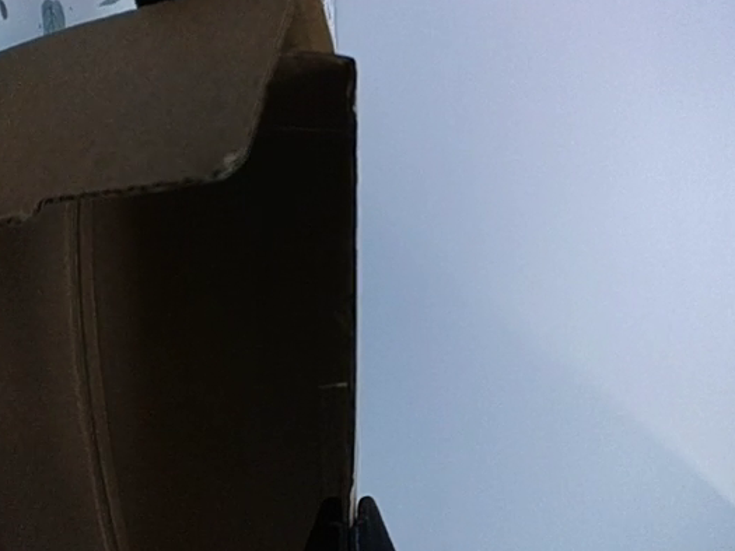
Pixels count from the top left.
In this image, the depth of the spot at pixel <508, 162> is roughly 24.4 inches.
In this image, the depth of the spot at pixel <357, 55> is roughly 24.4 inches.
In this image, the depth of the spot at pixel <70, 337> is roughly 4.9 inches.
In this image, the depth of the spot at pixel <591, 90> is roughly 23.2 inches.
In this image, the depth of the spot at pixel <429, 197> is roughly 25.2 inches.
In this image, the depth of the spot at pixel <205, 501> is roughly 5.2 inches.
